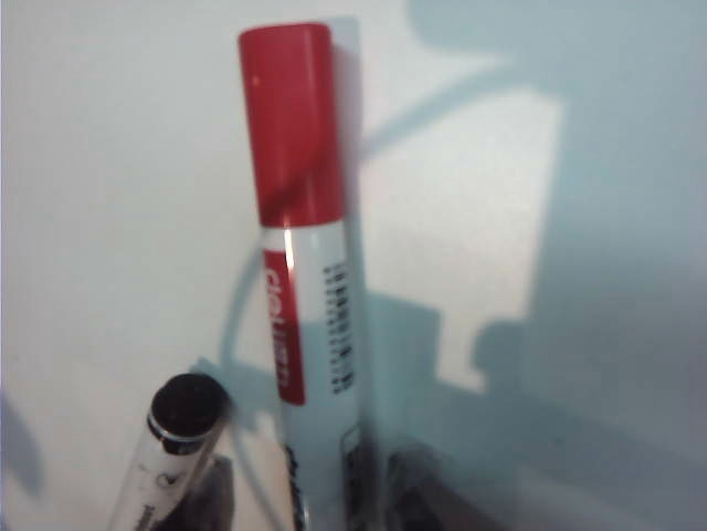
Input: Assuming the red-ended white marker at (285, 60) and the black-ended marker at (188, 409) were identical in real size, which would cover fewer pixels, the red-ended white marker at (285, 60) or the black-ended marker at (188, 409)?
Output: the black-ended marker
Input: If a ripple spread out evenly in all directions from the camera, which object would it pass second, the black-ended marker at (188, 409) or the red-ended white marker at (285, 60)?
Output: the black-ended marker
